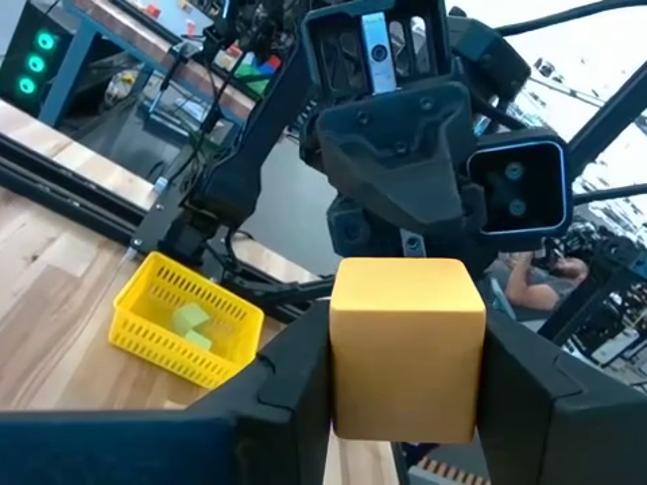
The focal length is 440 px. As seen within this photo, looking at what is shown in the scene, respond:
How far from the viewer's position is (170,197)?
0.679 m

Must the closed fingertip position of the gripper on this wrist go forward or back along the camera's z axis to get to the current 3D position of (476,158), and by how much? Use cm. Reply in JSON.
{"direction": "forward", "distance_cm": 8.4}

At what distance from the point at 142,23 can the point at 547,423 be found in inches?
65.72

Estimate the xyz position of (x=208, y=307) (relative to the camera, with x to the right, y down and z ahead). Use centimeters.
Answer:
(-14.2, 8.1, 55.4)

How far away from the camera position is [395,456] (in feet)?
1.911

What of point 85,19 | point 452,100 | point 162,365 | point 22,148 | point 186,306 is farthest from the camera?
point 85,19

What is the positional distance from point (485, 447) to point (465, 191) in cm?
12.5

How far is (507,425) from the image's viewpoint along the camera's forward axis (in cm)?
7.1

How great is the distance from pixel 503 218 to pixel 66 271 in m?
0.480

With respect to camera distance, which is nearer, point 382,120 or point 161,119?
point 382,120

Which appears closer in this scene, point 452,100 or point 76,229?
point 452,100

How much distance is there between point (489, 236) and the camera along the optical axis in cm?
18.1

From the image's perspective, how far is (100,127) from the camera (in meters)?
1.980

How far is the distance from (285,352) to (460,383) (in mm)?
37

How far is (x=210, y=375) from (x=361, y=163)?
37.9 cm

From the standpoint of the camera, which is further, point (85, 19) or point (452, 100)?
point (85, 19)

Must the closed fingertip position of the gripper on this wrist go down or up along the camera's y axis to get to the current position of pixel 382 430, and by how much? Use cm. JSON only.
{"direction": "down", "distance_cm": 2.0}

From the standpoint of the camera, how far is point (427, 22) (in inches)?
7.46

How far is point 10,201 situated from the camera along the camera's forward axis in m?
0.528

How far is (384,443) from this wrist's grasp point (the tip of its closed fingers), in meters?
0.551

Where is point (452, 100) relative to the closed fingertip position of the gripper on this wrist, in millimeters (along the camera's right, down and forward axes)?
(34, -78, 65)

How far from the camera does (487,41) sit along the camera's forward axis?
0.780 ft

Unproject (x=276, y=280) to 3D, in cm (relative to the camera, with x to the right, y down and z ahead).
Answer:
(-7.1, 6.0, 69.1)

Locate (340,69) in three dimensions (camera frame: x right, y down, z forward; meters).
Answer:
(0.008, -0.076, 0.191)

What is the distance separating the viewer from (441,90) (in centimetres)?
17.2

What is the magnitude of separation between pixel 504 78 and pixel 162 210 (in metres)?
0.524

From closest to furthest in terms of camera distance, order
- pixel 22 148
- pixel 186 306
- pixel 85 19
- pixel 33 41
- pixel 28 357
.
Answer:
pixel 28 357 → pixel 186 306 → pixel 22 148 → pixel 85 19 → pixel 33 41
